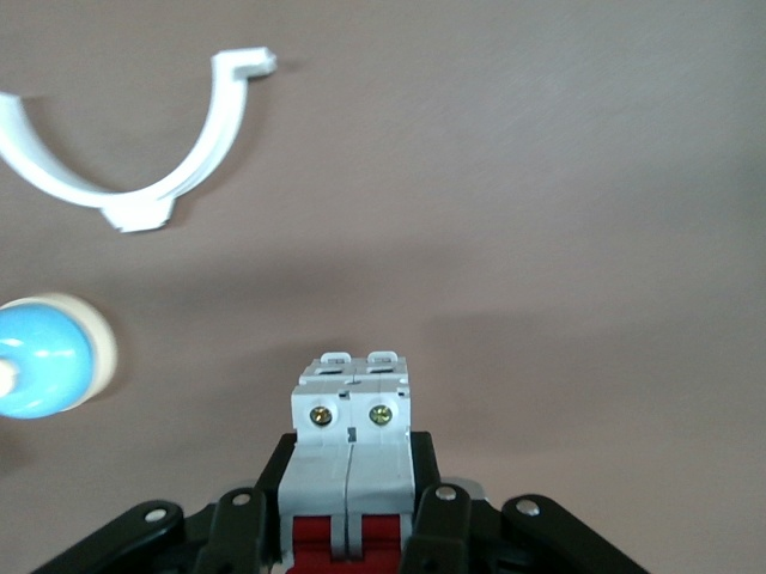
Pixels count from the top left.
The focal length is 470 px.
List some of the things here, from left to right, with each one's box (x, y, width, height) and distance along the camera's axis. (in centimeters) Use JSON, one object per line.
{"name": "white curved plastic part", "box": [0, 48, 276, 184], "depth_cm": 22.3}
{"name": "white curved plastic part", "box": [0, 293, 117, 117], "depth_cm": 23.8}
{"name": "blue and white round object", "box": [0, 293, 116, 126], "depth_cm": 22.1}

